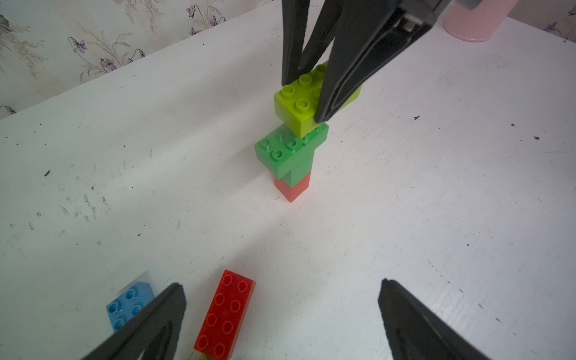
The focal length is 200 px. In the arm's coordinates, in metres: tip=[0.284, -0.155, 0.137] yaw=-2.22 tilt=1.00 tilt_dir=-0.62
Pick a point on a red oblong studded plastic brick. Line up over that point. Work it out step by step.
Red oblong studded plastic brick: at (214, 344)
Where the gripper would land: (291, 298)
Offset right in the picture ≈ -0.067 m
Offset up in the picture ≈ -0.034 m
Picture right, in the arm's axes = (cos(yaw), sin(yaw)) = (cos(-2.22), sin(-2.22)) = (-0.605, -0.797)
Picture up, in the arm's axes = (-sin(yaw), cos(yaw)) = (0.797, -0.605)
Move = offset right * picture right + offset up * picture up = -0.067 * (-0.605, -0.797) + (-0.034) * (0.797, -0.605) = (0.013, 0.074) m
Goal = tip + move = (0.284, -0.155) + (0.013, 0.074) = (0.297, -0.081) m
Length of the move = sqrt(0.013^2 + 0.074^2) = 0.075 m
Lined up before moving (within 0.02 m)? 0.075 >= 0.02, so no
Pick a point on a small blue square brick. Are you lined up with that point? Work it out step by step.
Small blue square brick: at (136, 298)
Where the gripper would land: (291, 298)
Offset right in the picture ≈ -0.148 m
Offset up in the picture ≈ 0.000 m
Picture right, in the arm's axes = (cos(yaw), sin(yaw)) = (cos(-2.22), sin(-2.22)) = (-0.605, -0.797)
Picture up, in the arm's axes = (-sin(yaw), cos(yaw)) = (0.797, -0.605)
Move = offset right * picture right + offset up * picture up = -0.148 * (-0.605, -0.797) + 0.000 * (0.797, -0.605) = (0.090, 0.118) m
Goal = tip + move = (0.284, -0.155) + (0.090, 0.118) = (0.374, -0.037) m
Length of the move = sqrt(0.090^2 + 0.118^2) = 0.148 m
Lined up (within 0.02 m)? 0.148 >= 0.02, so no
